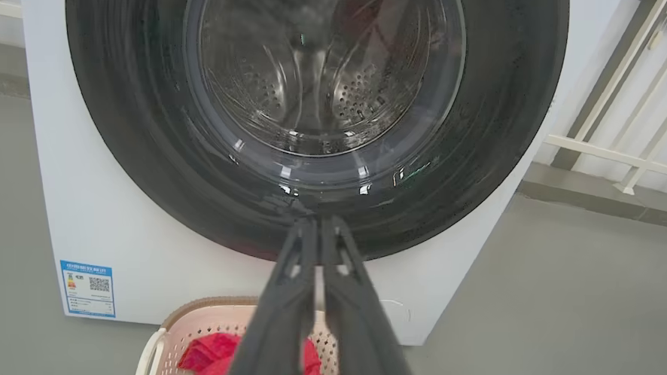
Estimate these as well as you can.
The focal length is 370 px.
the point at [324, 147] vs the point at [479, 92] closest: the point at [479, 92]
the point at [321, 189] depth value: 0.414 metres
the point at [385, 100] camera distance: 0.400 metres
the point at [207, 104] depth (from camera): 0.366 metres
the point at [195, 221]–the point at [324, 147] distance: 0.164 metres
